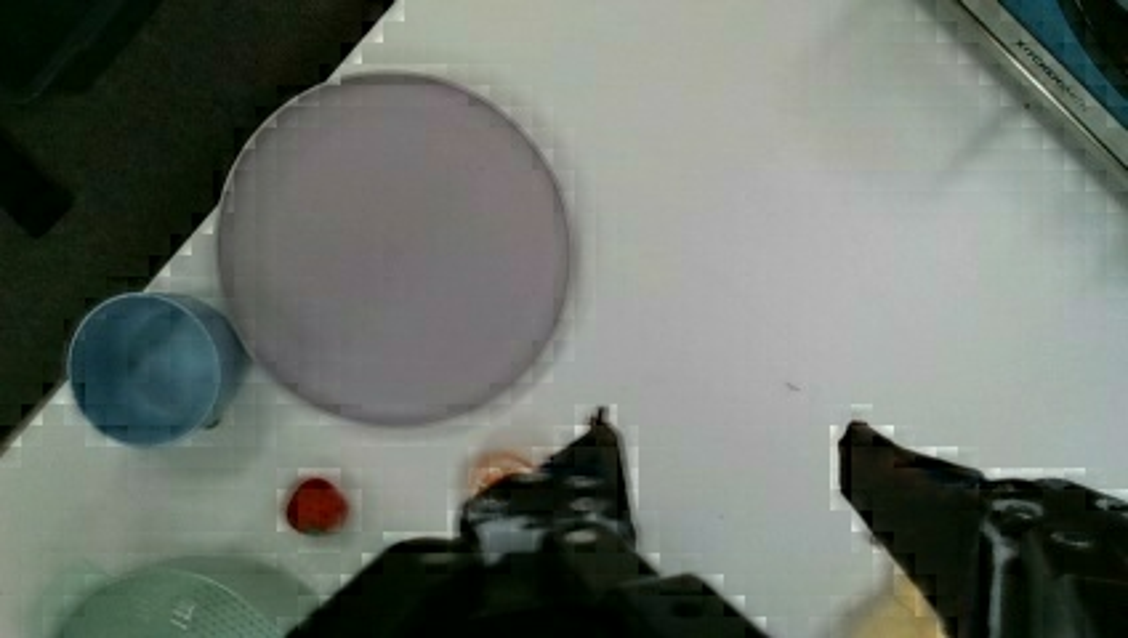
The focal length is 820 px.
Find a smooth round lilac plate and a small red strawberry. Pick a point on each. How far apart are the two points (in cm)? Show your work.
Smooth round lilac plate: at (395, 248), depth ≈ 54.2 cm
Small red strawberry: at (317, 506), depth ≈ 53.7 cm
Gap across the image ≈ 17.6 cm
Depth gap = 54.2 - 53.7 = 0.5 cm
Distance = √(gap across the image² + depth gap²) = √(17.6² + 0.5²) = 17.6 cm
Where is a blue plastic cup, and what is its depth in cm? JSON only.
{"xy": [144, 368], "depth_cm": 52.9}
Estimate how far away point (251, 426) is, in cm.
54.2
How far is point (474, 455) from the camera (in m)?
0.55
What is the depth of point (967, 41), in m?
0.56
